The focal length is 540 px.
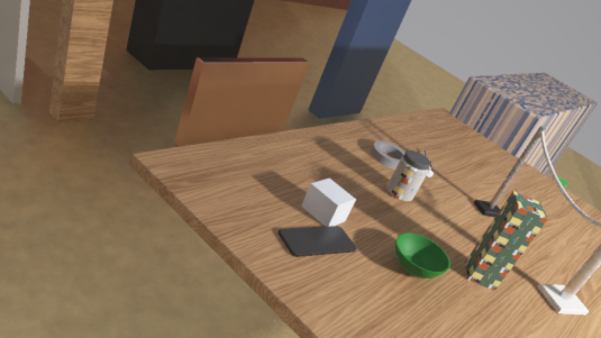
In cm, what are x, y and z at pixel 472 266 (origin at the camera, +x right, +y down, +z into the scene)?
(37.7, 21.4, 114.7)

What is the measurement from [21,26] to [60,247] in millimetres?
991

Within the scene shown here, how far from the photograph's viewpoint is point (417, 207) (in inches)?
52.90

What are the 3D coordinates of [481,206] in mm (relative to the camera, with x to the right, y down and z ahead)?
(498, 102, 1450)

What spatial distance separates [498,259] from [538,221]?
118mm

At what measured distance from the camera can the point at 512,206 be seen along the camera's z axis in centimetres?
107.4

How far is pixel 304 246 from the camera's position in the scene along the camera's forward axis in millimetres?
1028

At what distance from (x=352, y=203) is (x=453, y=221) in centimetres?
35.2

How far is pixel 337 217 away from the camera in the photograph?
112.5cm

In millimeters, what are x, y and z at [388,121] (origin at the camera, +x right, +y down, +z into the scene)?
(291, -153, 1773)

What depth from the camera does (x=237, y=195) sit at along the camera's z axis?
1.109 metres

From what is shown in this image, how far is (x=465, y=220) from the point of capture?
137.5 centimetres

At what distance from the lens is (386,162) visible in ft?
4.836

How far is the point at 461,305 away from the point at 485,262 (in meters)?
0.121

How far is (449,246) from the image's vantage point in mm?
1236

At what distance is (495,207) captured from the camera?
1.476m
